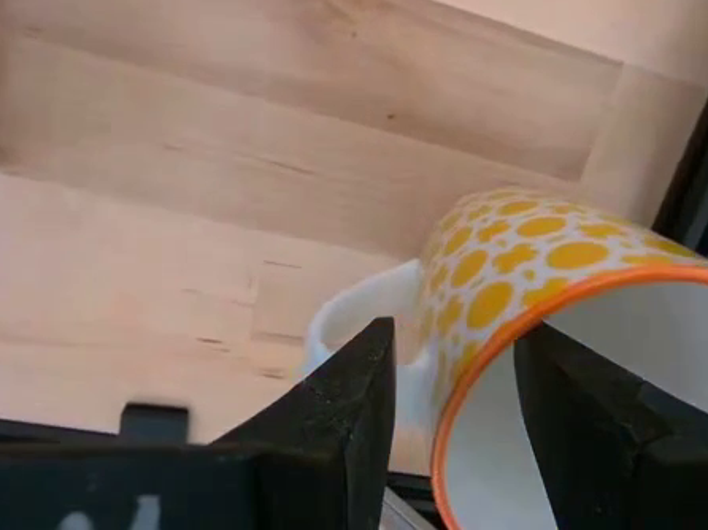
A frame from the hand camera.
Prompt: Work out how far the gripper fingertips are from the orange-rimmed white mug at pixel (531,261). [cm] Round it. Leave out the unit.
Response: 2

